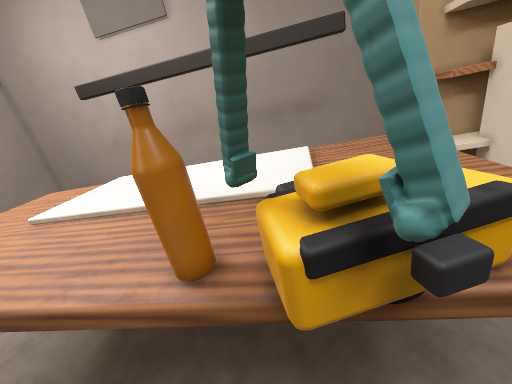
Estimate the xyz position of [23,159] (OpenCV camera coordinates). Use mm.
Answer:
(-2429, -339, 2287)

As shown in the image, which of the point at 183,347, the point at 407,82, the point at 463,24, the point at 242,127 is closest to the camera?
the point at 407,82

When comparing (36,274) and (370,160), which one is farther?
(36,274)

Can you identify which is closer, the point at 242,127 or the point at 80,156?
the point at 242,127

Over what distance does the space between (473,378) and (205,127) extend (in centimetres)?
224.8

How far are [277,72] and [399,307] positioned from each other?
198.5cm

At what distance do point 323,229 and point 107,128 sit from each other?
2674 mm

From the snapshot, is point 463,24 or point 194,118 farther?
point 194,118

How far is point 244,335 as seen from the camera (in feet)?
3.571

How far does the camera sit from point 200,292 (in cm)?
31.6

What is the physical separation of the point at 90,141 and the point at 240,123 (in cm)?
273.1

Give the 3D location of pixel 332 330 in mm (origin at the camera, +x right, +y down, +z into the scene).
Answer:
(358, 648, 1024)

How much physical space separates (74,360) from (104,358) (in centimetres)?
17.8

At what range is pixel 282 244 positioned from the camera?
8.00 inches

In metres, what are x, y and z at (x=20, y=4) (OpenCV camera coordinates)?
(-2.044, -1.628, 1.901)

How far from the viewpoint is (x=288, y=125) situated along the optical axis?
2027 millimetres

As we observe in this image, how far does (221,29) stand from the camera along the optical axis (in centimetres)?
20.8

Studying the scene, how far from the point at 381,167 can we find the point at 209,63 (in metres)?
1.380

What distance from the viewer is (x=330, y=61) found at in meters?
1.795

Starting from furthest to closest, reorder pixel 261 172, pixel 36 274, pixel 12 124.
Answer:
pixel 12 124, pixel 261 172, pixel 36 274

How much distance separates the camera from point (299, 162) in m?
0.741

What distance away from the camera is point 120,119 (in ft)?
7.196

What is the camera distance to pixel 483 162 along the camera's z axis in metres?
0.517
